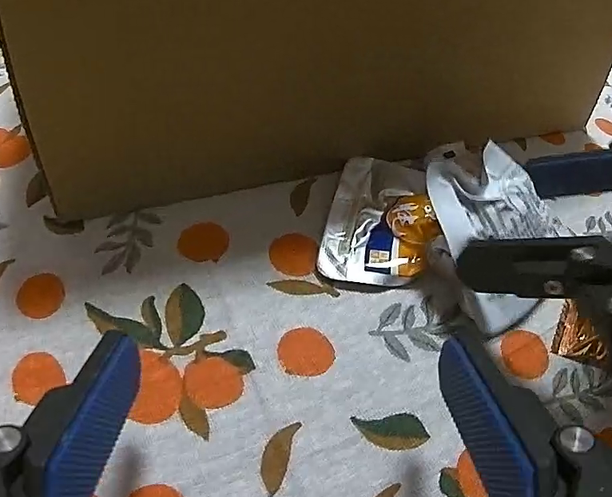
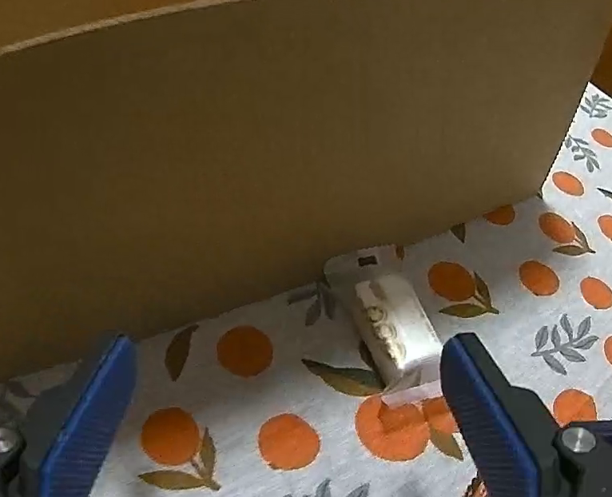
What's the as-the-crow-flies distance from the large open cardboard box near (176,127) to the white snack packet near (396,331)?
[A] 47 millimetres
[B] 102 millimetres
B
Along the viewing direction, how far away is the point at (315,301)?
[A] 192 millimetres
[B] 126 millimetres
A
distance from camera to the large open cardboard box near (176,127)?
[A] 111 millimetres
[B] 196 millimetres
A
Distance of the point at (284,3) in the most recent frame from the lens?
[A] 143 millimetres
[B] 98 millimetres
B
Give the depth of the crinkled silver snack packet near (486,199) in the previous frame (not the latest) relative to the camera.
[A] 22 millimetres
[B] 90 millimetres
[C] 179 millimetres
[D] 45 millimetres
C
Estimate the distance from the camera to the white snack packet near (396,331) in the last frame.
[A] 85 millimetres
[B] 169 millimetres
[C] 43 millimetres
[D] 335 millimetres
B
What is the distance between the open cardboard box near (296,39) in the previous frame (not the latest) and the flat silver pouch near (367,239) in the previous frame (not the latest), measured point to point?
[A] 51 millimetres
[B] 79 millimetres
B
